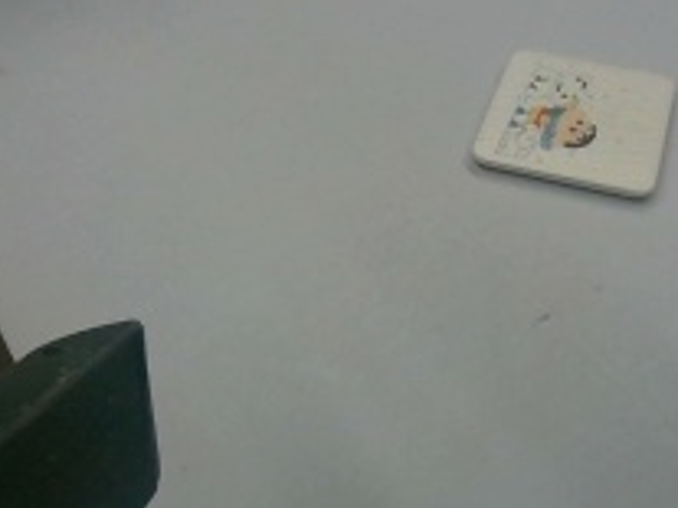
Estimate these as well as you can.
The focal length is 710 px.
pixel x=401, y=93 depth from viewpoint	25 cm.
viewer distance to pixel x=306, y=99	26 cm.
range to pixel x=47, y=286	22 cm.
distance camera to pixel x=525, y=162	22 cm.
